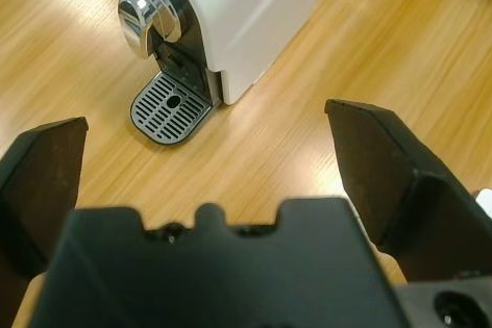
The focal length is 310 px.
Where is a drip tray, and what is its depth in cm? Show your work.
Pixel: (167, 111)
Edges: (141, 90), (193, 131)
Size in pixels = √((193 − 141)² + (131 − 90)²) = 66 px
Physical size ≈ 8.4 cm
Distance = focal length × physical size ÷ size in pixels = 310 × 8.4 ÷ 66 = 39.5 cm
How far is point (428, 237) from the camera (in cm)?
7.7
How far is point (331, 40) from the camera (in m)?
0.41
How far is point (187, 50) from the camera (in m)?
0.28
